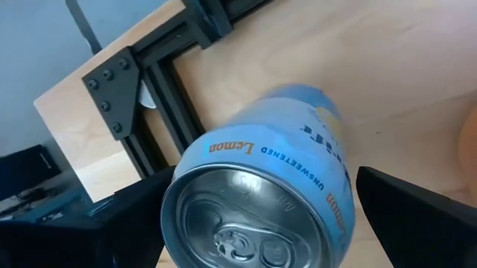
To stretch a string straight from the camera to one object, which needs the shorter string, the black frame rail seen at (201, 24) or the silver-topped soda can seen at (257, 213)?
the silver-topped soda can
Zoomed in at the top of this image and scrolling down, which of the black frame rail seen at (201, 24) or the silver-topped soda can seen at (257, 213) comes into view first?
the black frame rail
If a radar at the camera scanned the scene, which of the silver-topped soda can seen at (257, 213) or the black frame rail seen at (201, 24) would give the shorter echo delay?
the silver-topped soda can
